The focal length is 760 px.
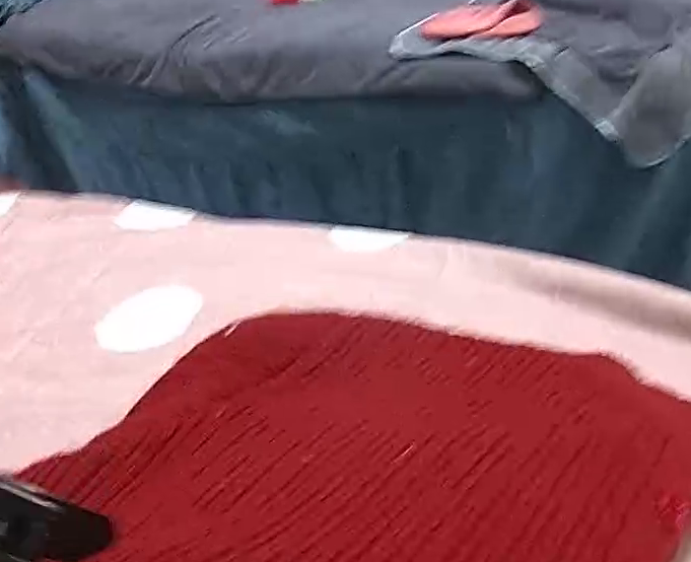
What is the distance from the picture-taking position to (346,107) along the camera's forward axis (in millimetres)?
837

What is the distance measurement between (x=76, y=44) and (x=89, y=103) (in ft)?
0.497

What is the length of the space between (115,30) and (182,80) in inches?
9.73

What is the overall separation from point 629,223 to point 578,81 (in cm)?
17.0

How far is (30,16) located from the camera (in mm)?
1367

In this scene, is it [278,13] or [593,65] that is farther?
[278,13]

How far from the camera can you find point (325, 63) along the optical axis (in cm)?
85.8

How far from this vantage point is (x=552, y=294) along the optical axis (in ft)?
1.402

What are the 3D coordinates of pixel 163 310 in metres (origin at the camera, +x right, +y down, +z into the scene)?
(-0.113, 0.017, 0.463)

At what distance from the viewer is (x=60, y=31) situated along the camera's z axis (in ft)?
4.018

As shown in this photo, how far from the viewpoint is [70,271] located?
517 mm

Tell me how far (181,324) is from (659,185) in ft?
1.674

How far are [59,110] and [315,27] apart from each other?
1.574 feet

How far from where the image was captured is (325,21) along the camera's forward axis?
37.41 inches

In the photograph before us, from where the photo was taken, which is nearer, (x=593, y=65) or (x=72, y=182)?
(x=593, y=65)

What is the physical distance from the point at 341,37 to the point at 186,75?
0.257 m

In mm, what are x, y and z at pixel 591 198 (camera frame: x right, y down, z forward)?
(252, -92, 755)

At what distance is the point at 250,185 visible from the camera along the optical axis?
3.105ft

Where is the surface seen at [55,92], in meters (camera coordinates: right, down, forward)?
(-0.485, -0.335, 1.193)

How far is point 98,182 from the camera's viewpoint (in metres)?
1.084
